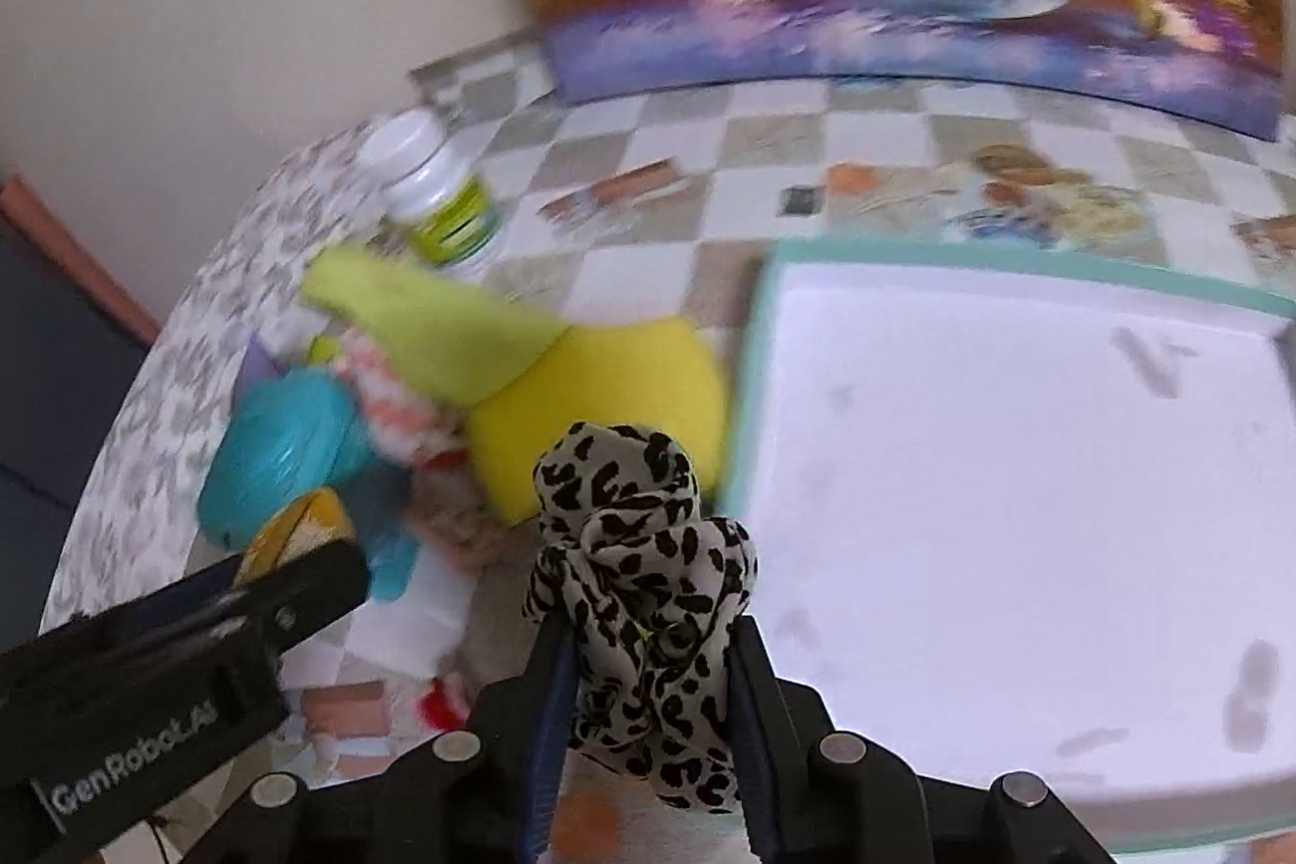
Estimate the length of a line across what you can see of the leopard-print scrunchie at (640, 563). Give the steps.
True size ~ 7.5 cm
Edge pixels: (628, 777), (651, 430)
Size in the image = sqrt((651 - 628)**2 + (777 - 430)**2) = 348 px
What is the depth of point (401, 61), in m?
0.52
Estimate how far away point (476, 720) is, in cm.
8.5
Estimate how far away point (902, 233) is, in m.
0.28
